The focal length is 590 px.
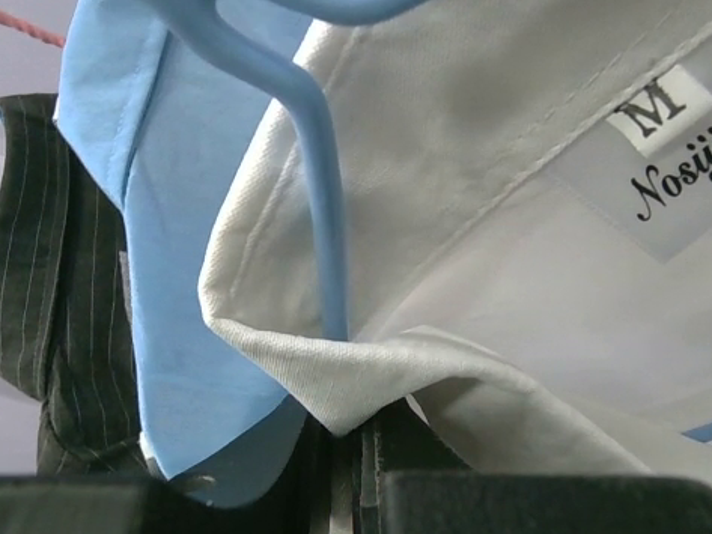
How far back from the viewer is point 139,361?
208 millimetres

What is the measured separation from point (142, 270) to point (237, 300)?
0.450ft

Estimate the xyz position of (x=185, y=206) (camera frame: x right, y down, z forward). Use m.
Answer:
(-0.064, -0.023, 0.228)

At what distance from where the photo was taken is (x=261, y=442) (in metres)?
0.088

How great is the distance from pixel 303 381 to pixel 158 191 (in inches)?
6.19

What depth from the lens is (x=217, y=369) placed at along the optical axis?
0.712ft

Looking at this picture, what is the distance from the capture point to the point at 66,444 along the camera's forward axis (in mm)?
275

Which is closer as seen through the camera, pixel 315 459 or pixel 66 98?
pixel 315 459

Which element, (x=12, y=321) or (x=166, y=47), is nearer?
(x=166, y=47)

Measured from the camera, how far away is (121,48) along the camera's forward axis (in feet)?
0.770

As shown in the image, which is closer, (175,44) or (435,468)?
(435,468)

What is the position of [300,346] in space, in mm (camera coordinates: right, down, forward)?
(-8, 12, 89)

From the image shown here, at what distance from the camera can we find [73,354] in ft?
0.979

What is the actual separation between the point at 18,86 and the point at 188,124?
536 mm

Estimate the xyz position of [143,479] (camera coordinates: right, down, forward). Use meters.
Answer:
(-0.012, 0.012, 0.033)

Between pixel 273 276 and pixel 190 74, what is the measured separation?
17.7 centimetres

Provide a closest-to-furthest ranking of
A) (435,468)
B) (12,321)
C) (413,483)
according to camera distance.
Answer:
(413,483)
(435,468)
(12,321)

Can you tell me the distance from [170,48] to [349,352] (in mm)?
196

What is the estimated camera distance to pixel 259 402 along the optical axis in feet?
0.729

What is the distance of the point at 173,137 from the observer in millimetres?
233

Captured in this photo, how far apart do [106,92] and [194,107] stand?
33mm

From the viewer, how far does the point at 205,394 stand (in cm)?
21.3

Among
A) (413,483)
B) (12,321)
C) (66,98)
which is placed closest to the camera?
(413,483)
